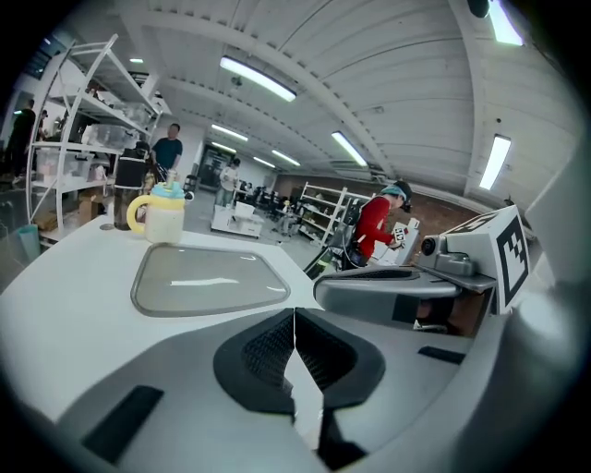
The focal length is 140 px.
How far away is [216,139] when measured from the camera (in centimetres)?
430.8

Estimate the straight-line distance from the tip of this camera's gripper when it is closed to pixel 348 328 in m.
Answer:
0.048

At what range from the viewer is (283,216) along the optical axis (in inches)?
155.00

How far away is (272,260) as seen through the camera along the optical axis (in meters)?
0.543

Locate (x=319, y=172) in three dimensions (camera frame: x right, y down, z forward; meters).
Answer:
(0.886, -2.368, 4.837)

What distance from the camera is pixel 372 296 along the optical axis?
78 millimetres

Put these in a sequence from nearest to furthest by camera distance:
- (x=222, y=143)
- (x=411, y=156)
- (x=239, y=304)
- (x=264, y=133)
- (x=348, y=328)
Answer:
(x=348, y=328)
(x=239, y=304)
(x=411, y=156)
(x=264, y=133)
(x=222, y=143)

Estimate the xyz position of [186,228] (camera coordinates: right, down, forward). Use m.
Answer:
(-1.862, -0.135, 2.038)

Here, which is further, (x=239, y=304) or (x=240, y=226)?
(x=240, y=226)

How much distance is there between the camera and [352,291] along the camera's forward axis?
0.085 metres

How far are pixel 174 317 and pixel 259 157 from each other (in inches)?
226.16

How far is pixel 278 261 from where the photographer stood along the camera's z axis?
0.546 meters

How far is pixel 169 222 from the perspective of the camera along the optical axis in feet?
1.048

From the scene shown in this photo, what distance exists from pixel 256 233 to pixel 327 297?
9.689ft

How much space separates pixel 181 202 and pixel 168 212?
5.1cm

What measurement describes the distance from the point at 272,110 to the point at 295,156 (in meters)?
2.218

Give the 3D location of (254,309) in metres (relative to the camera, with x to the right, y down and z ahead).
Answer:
(-0.088, 0.158, 0.277)

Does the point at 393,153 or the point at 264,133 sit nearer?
the point at 393,153

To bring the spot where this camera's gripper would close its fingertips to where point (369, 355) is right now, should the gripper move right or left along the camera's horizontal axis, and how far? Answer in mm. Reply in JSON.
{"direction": "right", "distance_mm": 23}

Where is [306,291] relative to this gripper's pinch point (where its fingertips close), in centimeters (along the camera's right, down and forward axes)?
(2.7, 11.9, 31.0)

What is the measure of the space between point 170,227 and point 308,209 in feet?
13.589

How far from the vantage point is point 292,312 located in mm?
98

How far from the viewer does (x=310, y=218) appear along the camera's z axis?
14.208ft

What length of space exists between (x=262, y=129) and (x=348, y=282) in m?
4.928

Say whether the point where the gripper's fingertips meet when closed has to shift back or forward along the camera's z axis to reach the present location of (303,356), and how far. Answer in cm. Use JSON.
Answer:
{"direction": "back", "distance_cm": 2.1}

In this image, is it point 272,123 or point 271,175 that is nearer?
point 272,123

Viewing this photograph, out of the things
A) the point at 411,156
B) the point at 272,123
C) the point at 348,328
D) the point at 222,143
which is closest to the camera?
the point at 348,328
